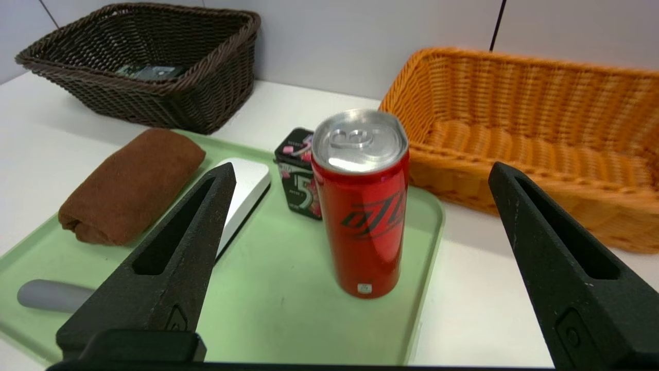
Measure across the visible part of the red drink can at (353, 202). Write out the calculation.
Physical span: about 5.1 cm
Edge pixels: (320, 202), (405, 204)
Apparent span = sqrt((405 - 320)^2 + (204 - 202)^2) = 85 px
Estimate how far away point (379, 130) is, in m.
0.186
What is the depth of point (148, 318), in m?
0.066
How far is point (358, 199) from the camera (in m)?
0.179
